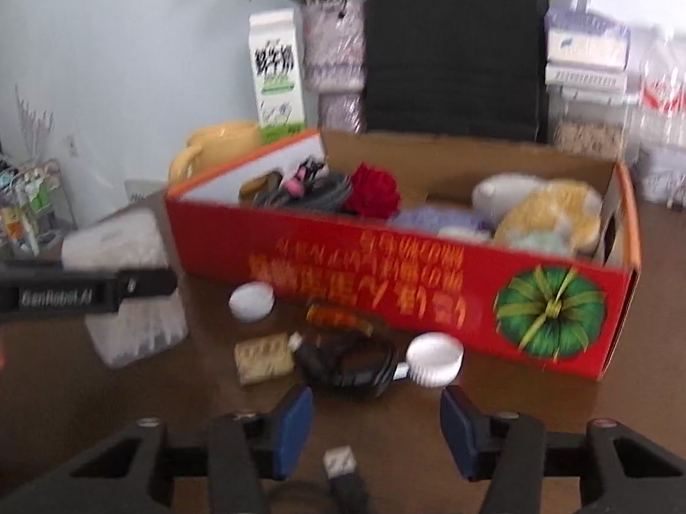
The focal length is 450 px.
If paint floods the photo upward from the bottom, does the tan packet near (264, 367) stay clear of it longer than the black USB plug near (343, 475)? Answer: yes
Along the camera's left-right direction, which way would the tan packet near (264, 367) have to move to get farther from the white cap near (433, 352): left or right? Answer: left
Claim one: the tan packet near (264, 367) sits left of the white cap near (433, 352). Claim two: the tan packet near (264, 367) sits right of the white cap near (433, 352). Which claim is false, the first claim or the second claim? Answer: the second claim
